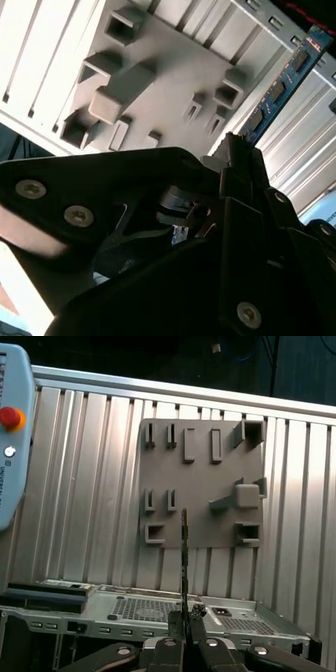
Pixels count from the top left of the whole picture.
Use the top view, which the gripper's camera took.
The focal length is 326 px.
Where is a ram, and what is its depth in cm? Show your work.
Pixel: (283, 80)
Edge pixels: (247, 140), (324, 31)
Size in pixels = √((324 - 247)² + (140 - 31)²) = 133 px
Real size ≈ 6.0 cm
Depth = focal length × real size / size in pixels = 326 × 6.0 / 133 = 14.7 cm
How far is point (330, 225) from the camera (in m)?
0.127
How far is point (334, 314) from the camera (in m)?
0.077
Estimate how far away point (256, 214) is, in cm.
10.3
